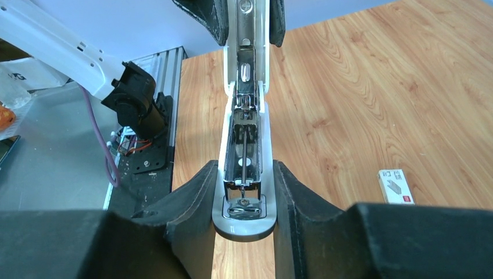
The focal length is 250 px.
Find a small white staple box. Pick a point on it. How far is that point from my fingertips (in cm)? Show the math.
Where the fingertips would meet: pixel (234, 168), depth ≈ 14.9 cm
Small white staple box: pixel (396, 191), depth ≈ 33.5 cm
Forward = object depth - fingertip depth = 33.5 - 14.9 = 18.6 cm
Right of the fingertips ≈ 21.2 cm
Down from the fingertips ≈ 5.4 cm
Straight-line distance = √(forward² + right² + down²) = √(18.6² + 21.2² + 5.4²) = 28.7 cm
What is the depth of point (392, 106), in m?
0.437
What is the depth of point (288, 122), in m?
0.470
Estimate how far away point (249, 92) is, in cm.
14.4
